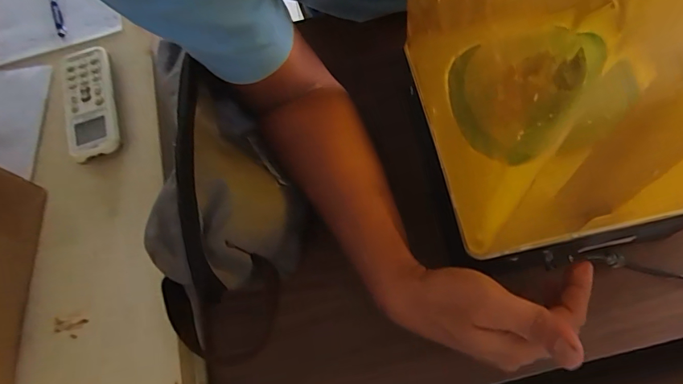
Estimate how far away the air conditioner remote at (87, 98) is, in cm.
48.1
